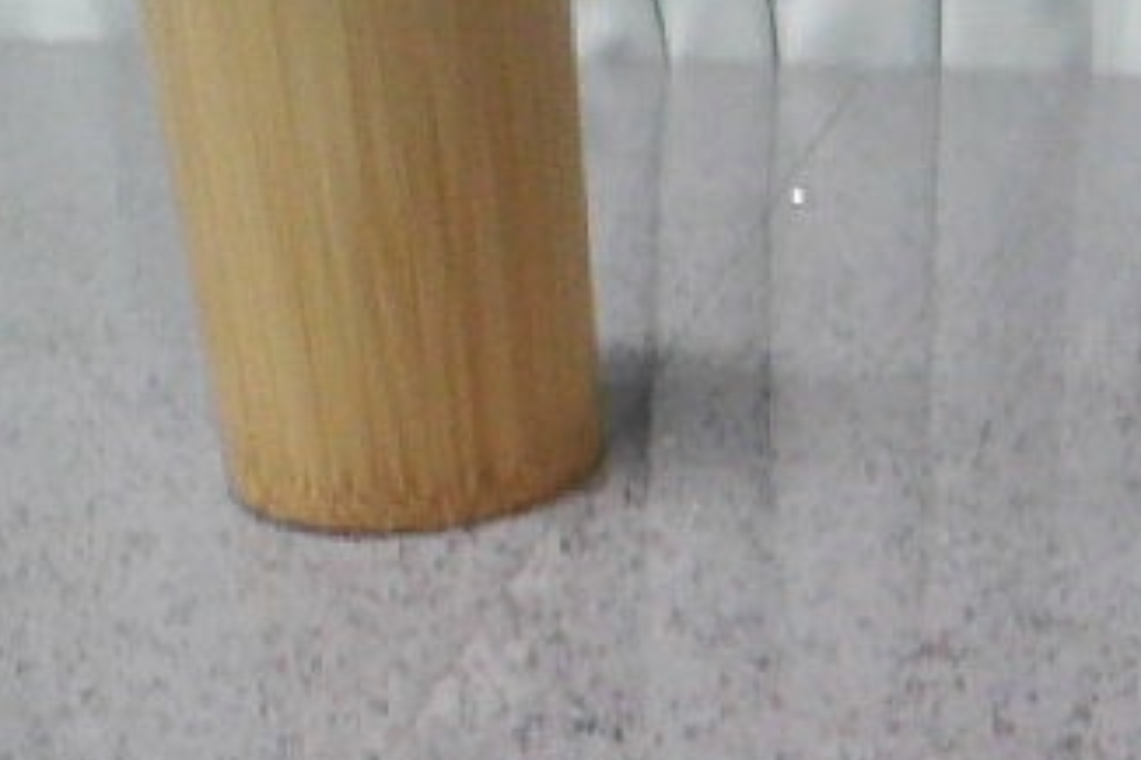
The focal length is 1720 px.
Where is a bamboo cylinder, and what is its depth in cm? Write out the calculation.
Pixel: (358, 5)
Edge pixels: (176, 188), (580, 156)
Span in pixels = sqrt((580 - 176)**2 + (188 - 156)**2) = 405 px
Actual span ~ 7.6 cm
Distance = focal length * actual span / span in pixels = 1720 * 7.6 / 405 = 32.3 cm
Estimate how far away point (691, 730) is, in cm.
28.4
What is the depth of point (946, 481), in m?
0.370
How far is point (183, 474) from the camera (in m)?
0.375
